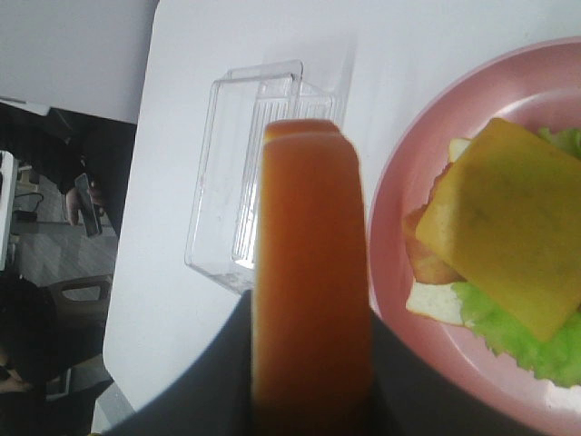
> how far past the spot at (461, 411) is the spot at (369, 183), depth-wise
Roughly 287 mm
> the depth at the spot at (419, 244)?
Roughly 276 mm
> How far from the spot at (93, 211) is the spot at (99, 276)?
Roughly 2017 mm
